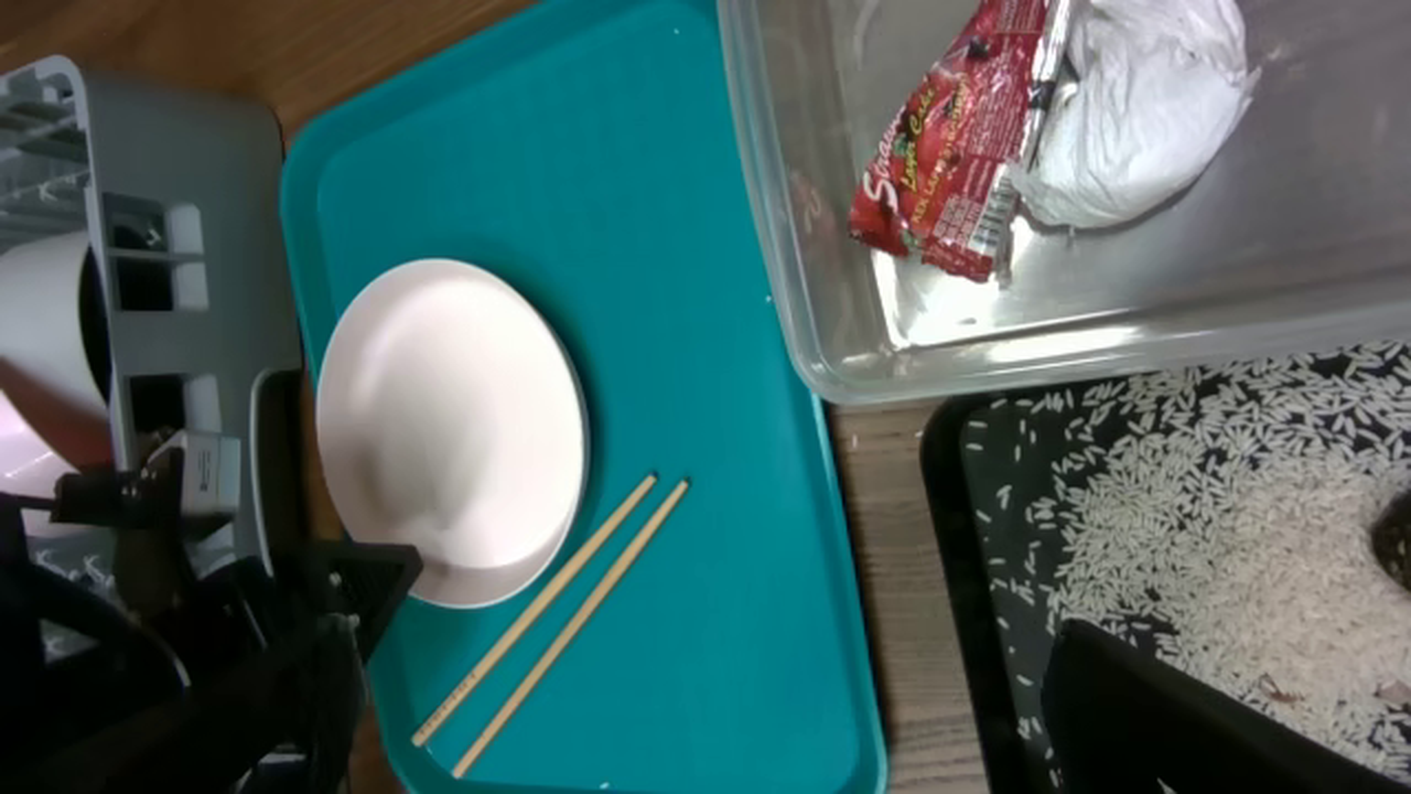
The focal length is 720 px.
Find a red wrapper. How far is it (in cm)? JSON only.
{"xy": [933, 206], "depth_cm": 27.2}
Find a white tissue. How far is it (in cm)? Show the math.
Location: (1138, 131)
Edge pixels: (1078, 89), (1222, 145)
Apparent size = √((1222 − 1078)² + (145 − 89)²) = 155 px
Real size ≈ 4.6 cm
Distance = focal length × real size ÷ apparent size = 720 × 4.6 ÷ 155 = 21.4 cm
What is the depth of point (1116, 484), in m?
0.270
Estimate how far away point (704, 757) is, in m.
0.355
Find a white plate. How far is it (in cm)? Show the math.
Location: (453, 428)
Edge pixels: (450, 261), (450, 605)
Apparent size = 605 − 261 = 344 px
Real size ≈ 19.0 cm
Distance = focal length × real size ÷ apparent size = 720 × 19.0 ÷ 344 = 39.8 cm
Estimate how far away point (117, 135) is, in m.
0.368
